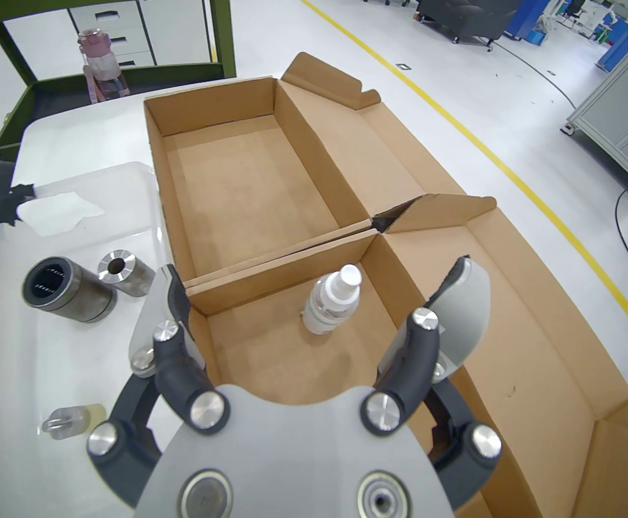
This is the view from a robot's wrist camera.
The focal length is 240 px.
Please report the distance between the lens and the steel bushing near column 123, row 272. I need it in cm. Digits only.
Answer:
23.4
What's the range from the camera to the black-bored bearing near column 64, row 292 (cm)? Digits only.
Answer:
20.2
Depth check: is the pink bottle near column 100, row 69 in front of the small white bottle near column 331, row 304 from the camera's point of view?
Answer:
no
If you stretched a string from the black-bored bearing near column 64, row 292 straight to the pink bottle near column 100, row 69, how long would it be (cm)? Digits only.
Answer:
76.3
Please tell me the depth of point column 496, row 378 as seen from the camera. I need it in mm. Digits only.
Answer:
210
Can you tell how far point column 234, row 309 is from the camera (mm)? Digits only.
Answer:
274
